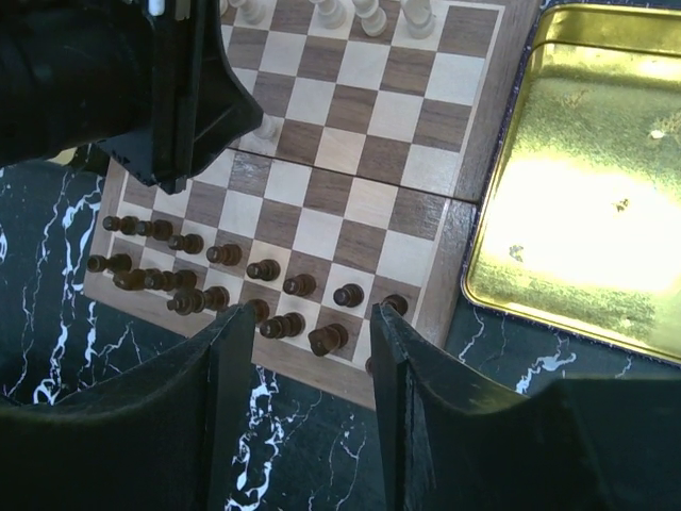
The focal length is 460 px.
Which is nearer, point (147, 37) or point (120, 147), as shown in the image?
point (147, 37)

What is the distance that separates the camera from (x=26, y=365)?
0.426 metres

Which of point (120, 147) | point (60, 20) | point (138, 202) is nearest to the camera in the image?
point (60, 20)

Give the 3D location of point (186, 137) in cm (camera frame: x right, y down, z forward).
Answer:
(-7.1, -5.4, 21.3)

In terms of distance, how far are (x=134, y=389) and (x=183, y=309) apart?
0.221m

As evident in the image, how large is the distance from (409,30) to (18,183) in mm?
388

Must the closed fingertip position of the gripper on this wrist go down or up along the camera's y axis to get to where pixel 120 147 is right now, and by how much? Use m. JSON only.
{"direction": "up", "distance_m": 0.069}

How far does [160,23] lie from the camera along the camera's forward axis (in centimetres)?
16.5

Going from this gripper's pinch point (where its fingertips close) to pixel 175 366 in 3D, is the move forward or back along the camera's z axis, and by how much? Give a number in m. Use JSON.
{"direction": "back", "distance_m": 0.059}

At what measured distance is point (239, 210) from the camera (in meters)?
0.331

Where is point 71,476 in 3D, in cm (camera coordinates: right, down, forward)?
(-3.0, 2.4, 5.0)

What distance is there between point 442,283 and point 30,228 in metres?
0.387

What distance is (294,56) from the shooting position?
32.2cm

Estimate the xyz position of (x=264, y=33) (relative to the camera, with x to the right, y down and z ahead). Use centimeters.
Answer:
(-5.5, -15.9, 33.1)

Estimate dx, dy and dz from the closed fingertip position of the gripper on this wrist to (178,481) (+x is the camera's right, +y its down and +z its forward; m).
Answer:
(-0.016, 0.018, -0.074)

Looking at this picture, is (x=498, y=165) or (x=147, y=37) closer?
(x=147, y=37)

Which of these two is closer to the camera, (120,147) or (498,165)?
(120,147)

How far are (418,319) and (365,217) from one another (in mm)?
74

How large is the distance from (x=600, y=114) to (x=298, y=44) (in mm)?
201

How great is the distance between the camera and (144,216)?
357mm

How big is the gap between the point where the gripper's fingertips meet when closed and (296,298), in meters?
0.169

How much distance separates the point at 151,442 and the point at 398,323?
73 mm

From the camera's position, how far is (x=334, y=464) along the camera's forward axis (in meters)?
0.330

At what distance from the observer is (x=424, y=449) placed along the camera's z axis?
6.6 cm

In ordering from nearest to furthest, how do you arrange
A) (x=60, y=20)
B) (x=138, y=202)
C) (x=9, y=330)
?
(x=60, y=20) → (x=138, y=202) → (x=9, y=330)

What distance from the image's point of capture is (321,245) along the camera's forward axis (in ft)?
1.020

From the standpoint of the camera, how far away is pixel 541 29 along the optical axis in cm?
25.7
